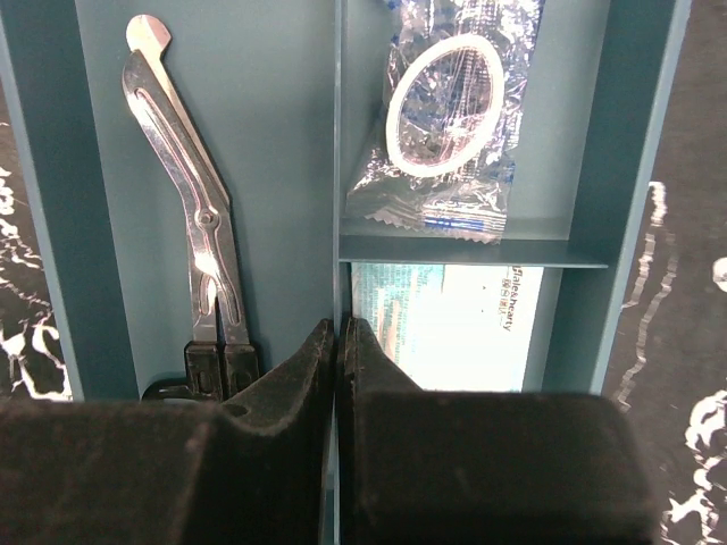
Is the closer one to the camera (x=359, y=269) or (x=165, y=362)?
(x=359, y=269)

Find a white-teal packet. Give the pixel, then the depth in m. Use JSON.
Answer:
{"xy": [448, 329], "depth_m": 0.144}

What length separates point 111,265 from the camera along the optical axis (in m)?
0.145

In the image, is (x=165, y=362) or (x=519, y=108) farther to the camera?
(x=165, y=362)

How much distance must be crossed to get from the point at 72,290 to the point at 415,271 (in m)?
0.100

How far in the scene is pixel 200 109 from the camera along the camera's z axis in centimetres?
13.0

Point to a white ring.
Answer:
(443, 112)

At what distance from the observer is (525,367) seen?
0.151m

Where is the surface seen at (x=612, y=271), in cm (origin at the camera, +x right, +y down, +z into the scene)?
(6.9, -0.1, 12.4)

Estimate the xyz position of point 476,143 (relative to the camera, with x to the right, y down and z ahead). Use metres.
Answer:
(0.029, -0.035, 0.116)

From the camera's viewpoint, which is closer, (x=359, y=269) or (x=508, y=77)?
(x=508, y=77)

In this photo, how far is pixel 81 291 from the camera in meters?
0.132

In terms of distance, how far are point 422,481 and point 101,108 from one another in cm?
14.3

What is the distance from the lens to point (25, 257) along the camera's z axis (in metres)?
0.165

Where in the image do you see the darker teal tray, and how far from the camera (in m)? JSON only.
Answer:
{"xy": [40, 226], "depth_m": 0.118}

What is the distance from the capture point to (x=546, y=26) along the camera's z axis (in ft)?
0.390

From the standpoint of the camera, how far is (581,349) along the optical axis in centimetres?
13.8

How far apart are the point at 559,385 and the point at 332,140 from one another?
108mm

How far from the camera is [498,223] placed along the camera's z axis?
128 mm

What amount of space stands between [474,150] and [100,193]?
0.113 meters
